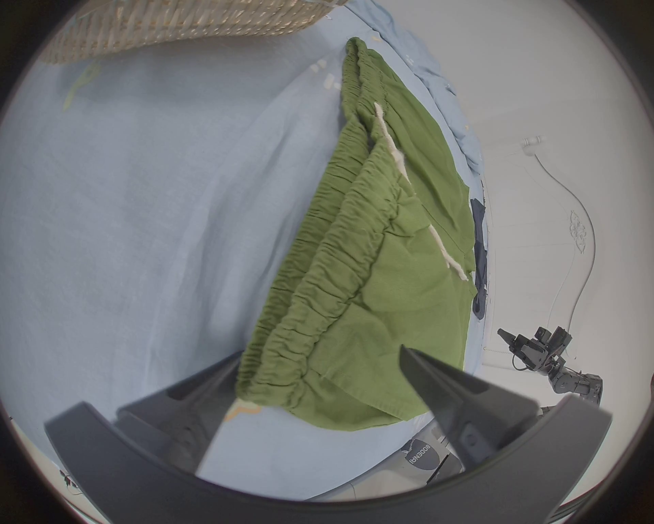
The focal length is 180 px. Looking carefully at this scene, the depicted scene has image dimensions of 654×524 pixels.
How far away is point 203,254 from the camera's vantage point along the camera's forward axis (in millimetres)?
68

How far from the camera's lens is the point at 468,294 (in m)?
0.34

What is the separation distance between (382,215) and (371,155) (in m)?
0.04

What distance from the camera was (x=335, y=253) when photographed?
0.259ft

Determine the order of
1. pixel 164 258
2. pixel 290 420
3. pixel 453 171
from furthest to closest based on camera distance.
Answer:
pixel 453 171 > pixel 290 420 > pixel 164 258

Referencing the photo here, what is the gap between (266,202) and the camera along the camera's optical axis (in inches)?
3.42

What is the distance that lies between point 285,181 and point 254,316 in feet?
0.24

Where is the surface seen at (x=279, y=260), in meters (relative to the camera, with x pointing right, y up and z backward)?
(-0.025, 0.001, -0.091)

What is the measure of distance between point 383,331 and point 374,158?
0.329 ft

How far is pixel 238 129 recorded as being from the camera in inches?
3.00

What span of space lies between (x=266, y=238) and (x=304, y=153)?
0.06 metres

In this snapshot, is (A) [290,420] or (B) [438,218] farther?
(B) [438,218]

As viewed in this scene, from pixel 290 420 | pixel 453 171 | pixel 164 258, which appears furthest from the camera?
pixel 453 171

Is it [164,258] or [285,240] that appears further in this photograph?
[285,240]

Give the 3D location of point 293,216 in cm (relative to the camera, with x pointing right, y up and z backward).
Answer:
(-1.9, 2.6, -9.6)

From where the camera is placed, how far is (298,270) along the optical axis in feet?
0.29

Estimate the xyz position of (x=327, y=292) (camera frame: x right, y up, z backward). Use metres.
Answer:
(0.000, -0.013, -0.077)

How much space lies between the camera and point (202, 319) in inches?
2.62

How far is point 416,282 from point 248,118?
0.14 meters

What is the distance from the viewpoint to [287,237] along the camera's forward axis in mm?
94

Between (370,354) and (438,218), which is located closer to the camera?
(370,354)

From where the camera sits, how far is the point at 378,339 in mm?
93

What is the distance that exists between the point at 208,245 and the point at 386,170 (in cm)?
10.4
